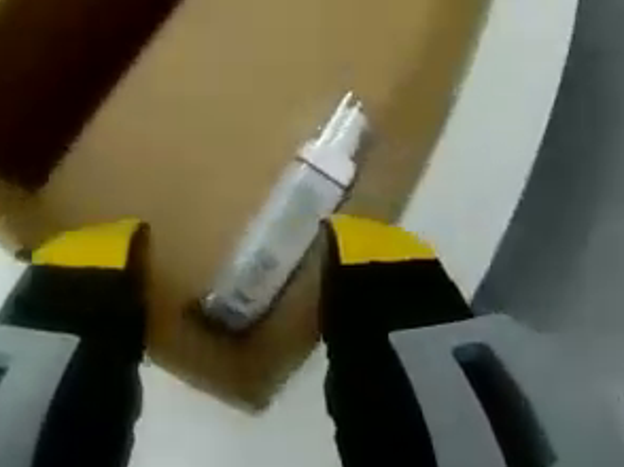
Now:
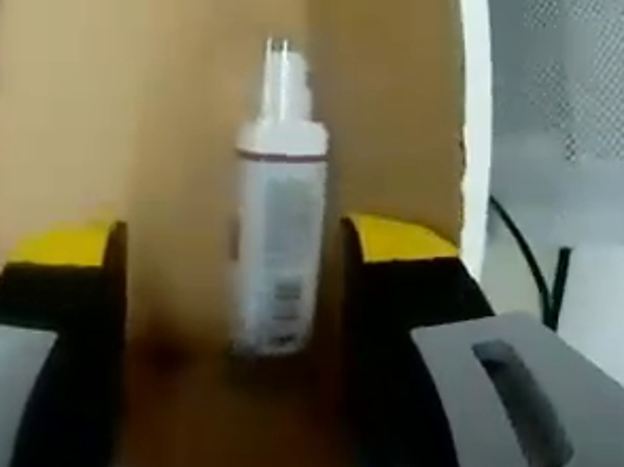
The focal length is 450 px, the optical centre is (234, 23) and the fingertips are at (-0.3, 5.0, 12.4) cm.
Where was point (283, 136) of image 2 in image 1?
[326, 157]
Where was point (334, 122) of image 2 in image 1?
[364, 169]
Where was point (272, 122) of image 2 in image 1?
[324, 144]
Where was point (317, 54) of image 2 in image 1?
[377, 123]
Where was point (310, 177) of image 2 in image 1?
[328, 194]
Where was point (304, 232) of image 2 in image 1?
[301, 228]
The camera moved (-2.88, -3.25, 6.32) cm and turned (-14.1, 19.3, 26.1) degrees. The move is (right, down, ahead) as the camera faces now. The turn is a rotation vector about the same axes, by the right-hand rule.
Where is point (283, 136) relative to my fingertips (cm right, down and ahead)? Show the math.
In image 1: (326, 157)
Lens distortion: small
With the camera's turn undone = (326, 157) rotated by (14.1, -19.3, -26.1) degrees = (199, 26)
Shift in y = 26 - 136 = -110 px
Pixels from centre = 26 - 23 = 3 px
Depth = (focal length · move down - pixels from centre · move ahead) / shift = (450 · (-3.25) - 3 · 6.32) / (-110) = (-1462.5 - 18.96) / (-110) = -1481.46 / (-110) = 13.5 cm
Right of the camera = (x - centre x) · depth / focal length = (283 - 234) · 13.5 / 450 = 1.5 cm
Down from the camera = (y - centre y) · depth / focal length = (136 - 23) · 13.5 / 450 = 3.4 cm
From the fingertips = (right, down, depth) - fingertips = (1.5, 3.4, 13.5) - (-0.3, 5.0, 12.4) = (1.8, -1.6, 1.1) cm
Between the fingers? maybe
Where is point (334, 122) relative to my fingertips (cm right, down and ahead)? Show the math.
In image 1: (364, 169)
Lens distortion: large, but it mostly cancels out here
With the camera's turn undone = (364, 169) rotated by (14.1, -19.3, -26.1) degrees = (234, 19)
Shift in y = 19 - 122 = -103 px
Pixels from centre = 19 - 23 = -4 px
Depth = (focal length · move down - pixels from centre · move ahead) / shift = (450 · (-3.25) - (-4) · 6.32) / (-103) = (-1462.5 - (-25.28)) / (-103) = -1437.22 / (-103) = 14.0 cm
Right of the camera = (x - centre x) · depth / focal length = (334 - 234) · 14.0 / 450 = 3.1 cm
Down from the camera = (y - centre y) · depth / focal length = (122 - 23) · 14.0 / 450 = 3.1 cm
From the fingertips = (right, down, depth) - fingertips = (3.1, 3.1, 14.0) - (-0.3, 5.0, 12.4) = (3.4, -1.9, 1.6) cm
Between the fingers? no
